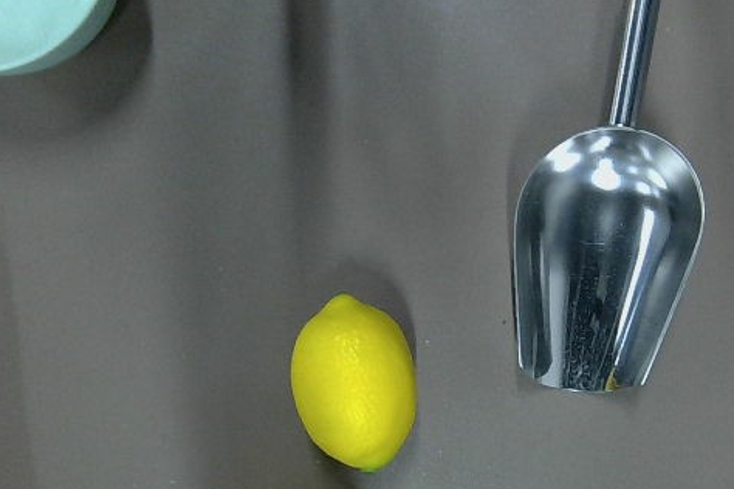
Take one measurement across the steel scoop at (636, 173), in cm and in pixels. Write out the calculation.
Actual size ≈ 7.9 cm
Endpoints: (557, 145), (703, 197)
Size in the image = √((703 - 557)² + (197 - 145)²) = 155 px
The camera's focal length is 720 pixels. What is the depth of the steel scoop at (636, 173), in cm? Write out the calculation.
Distance from the camera = focal length · actual size / size in the image = 720 · 7.9 / 155 = 36.7 cm
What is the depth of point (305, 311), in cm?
41.1
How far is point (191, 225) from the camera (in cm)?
41.1
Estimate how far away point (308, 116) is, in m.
0.408
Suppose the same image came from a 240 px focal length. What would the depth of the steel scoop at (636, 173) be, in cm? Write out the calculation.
Distance from the camera = focal length · actual size / size in the image = 240 · 7.9 / 155 = 12.2 cm
